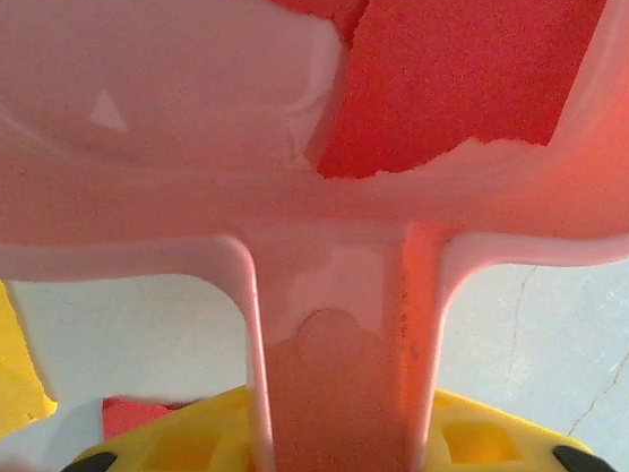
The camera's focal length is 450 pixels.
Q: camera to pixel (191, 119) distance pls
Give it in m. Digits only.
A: 0.083
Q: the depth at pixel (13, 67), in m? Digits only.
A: 0.076
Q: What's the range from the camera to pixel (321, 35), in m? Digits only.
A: 0.082
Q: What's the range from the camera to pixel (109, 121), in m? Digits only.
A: 0.081
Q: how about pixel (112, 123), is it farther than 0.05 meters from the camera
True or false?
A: true
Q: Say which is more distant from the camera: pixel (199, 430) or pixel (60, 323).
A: pixel (60, 323)
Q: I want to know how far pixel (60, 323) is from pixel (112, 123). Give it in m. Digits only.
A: 0.048
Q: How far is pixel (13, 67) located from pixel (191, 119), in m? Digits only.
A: 0.030
